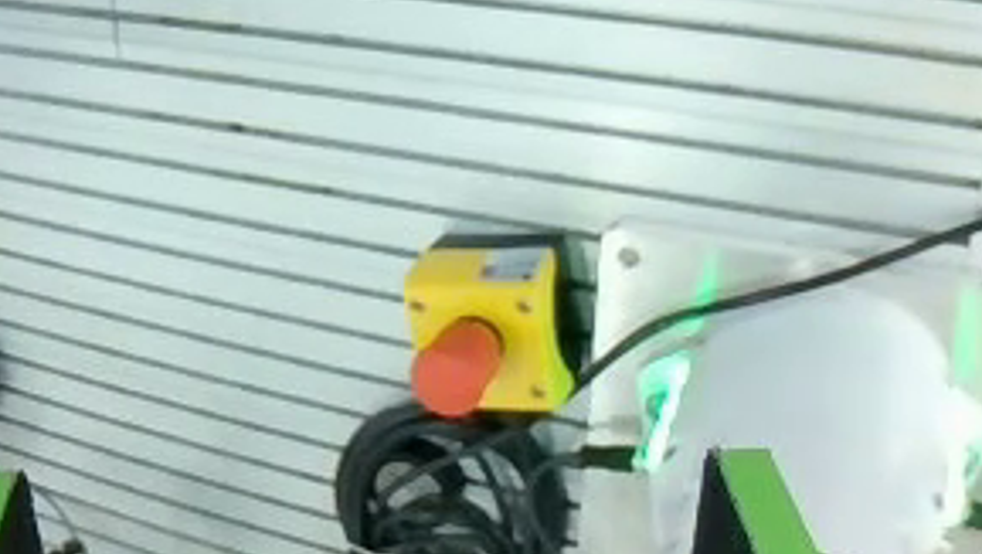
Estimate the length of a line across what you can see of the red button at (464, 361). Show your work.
Physical span ≈ 4.9 cm
Edges: (423, 403), (495, 331)
Span in pixels = √((495 - 423)² + (403 - 331)²) = 102 px
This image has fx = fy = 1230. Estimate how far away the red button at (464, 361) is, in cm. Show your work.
Depth = focal length · physical span / span in pixels = 1230 · 4.9 / 102 = 59.1 cm
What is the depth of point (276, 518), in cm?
81.3
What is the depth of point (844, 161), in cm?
54.8
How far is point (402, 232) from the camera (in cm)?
67.4
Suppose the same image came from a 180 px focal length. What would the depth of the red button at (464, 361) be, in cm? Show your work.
Depth = focal length · physical span / span in pixels = 180 · 4.9 / 102 = 8.6 cm
